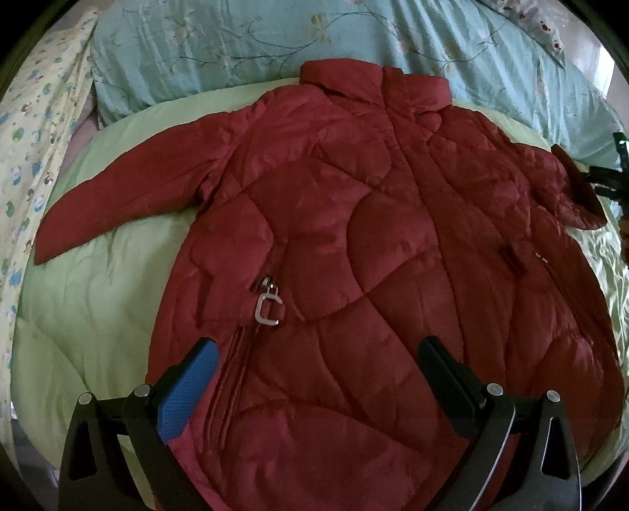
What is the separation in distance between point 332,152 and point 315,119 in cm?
8.1

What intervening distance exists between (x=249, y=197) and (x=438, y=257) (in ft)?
0.664

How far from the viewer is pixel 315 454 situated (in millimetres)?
132

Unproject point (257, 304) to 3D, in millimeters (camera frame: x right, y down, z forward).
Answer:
(-49, 32, 194)

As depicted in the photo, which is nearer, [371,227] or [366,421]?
[366,421]

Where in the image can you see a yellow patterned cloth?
[35, 130]

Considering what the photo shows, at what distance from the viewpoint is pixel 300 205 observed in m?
0.237

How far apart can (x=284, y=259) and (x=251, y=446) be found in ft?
0.525

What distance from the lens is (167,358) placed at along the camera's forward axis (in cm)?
16.6

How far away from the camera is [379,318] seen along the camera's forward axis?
0.592 ft

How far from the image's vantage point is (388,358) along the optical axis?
0.165 meters

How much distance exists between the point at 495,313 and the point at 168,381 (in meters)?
0.235

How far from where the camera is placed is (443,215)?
224 mm

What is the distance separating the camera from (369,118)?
31.5 centimetres

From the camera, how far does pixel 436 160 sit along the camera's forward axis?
0.269 metres

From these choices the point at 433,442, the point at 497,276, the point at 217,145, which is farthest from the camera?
the point at 217,145

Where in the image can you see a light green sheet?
(86,298)

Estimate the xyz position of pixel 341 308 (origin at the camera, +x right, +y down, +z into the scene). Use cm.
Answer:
(1.9, 3.3, 18.8)

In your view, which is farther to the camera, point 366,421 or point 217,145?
point 217,145

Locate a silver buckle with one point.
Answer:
(269, 309)

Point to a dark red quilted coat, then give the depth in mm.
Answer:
(354, 244), 212 mm
